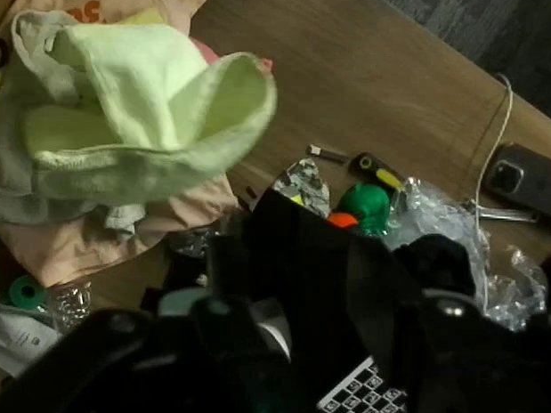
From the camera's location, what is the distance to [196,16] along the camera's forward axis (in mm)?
829

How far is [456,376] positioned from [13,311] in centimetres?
82.7

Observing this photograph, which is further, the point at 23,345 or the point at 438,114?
the point at 438,114

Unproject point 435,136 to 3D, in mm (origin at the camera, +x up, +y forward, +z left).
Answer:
(101, 981, -226)

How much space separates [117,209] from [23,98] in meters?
0.18

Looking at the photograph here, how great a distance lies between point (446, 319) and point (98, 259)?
0.78m

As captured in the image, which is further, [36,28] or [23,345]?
[23,345]

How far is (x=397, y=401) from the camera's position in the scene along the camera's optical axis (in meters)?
0.92

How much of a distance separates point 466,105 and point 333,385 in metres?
0.44

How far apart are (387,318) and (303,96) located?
2.546 feet

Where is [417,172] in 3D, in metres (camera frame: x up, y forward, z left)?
(0.050, 0.986, -0.201)

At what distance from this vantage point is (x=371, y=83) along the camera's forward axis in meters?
0.93

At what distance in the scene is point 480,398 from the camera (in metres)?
0.10

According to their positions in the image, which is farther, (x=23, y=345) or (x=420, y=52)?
(x=420, y=52)

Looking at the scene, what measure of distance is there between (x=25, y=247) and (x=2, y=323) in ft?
0.37

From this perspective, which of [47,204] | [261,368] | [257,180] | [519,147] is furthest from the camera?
[519,147]

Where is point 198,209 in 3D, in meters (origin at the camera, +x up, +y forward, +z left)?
(-0.004, 0.852, 0.101)

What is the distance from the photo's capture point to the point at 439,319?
0.427 ft

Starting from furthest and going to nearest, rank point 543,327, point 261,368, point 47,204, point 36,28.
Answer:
point 47,204, point 36,28, point 543,327, point 261,368

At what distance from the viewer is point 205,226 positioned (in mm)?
872

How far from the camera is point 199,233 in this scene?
886 mm

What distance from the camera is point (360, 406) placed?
907mm

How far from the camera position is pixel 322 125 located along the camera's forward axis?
0.92m
